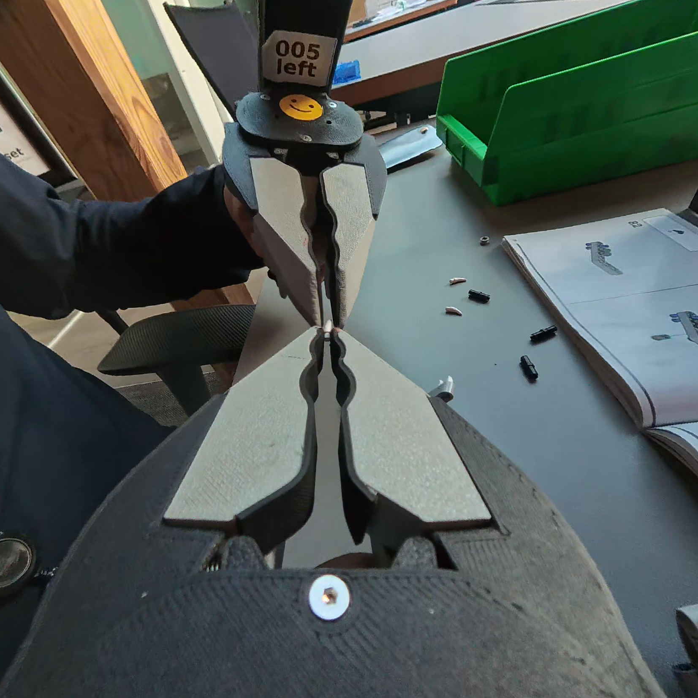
### Using depth, how far is point (40, 195) from point (391, 438)?
0.412 m

### Report the point-to-point distance between point (492, 539) and point (367, 522).
0.024 m

### distance camera point (40, 195)
0.309 m

### How far away from the viewer does point (492, 539) sit?
0.062 m

### Judging from the image, how far is point (276, 461) from point (577, 315)?
0.231 m

### Can you tell how far point (313, 208) is from the camera?
0.212 m

### which is nearer, point (577, 315) or point (276, 461)
Point (276, 461)

### Tell me how far into the scene point (367, 522) sits, measured from the camera.
0.071 m

